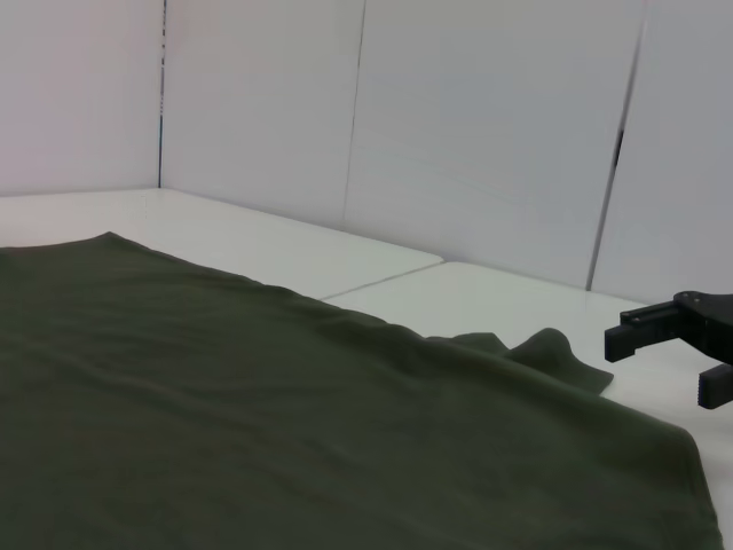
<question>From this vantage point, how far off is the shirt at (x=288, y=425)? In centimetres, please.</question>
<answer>About 44.2 cm.</answer>
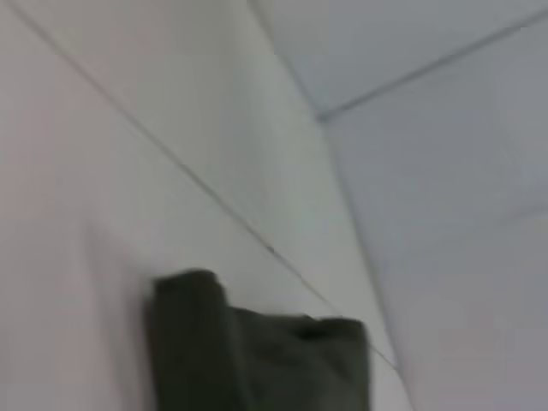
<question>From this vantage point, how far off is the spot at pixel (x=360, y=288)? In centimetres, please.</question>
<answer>About 85.0 cm.</answer>
